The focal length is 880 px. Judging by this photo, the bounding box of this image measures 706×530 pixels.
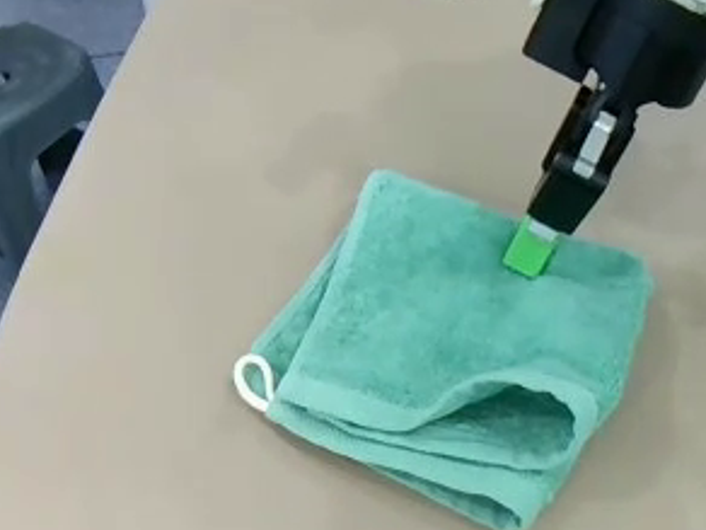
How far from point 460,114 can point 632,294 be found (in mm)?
195

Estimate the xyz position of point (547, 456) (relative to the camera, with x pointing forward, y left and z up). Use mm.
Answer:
(404, -92, -91)

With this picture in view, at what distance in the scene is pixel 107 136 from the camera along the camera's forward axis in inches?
23.60

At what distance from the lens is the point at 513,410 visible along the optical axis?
1.413 ft

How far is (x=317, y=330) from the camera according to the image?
470 mm

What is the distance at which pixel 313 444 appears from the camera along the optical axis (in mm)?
441

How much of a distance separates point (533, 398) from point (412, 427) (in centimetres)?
6.3

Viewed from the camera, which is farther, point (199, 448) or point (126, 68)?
point (126, 68)

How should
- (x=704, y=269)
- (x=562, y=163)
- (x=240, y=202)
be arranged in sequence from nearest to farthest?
(x=562, y=163), (x=704, y=269), (x=240, y=202)

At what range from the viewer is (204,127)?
1.970 feet

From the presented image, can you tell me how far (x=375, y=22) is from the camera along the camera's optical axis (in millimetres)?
677

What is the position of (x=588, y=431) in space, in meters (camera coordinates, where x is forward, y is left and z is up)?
(0.401, -0.112, -0.079)

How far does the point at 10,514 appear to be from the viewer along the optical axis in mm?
417

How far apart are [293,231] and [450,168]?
0.372ft

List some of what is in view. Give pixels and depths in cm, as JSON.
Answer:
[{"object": "mint green towel", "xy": [433, 352], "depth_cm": 46.0}]

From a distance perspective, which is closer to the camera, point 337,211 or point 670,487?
point 670,487

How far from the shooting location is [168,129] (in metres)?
0.601

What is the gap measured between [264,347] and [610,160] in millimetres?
207
